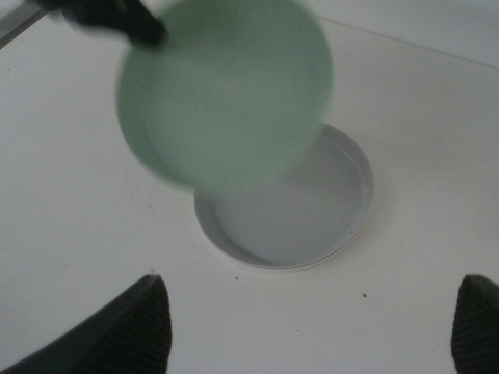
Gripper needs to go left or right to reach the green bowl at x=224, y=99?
Left
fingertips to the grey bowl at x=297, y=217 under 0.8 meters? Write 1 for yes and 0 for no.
1
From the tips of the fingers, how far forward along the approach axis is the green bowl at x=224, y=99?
0.309 meters
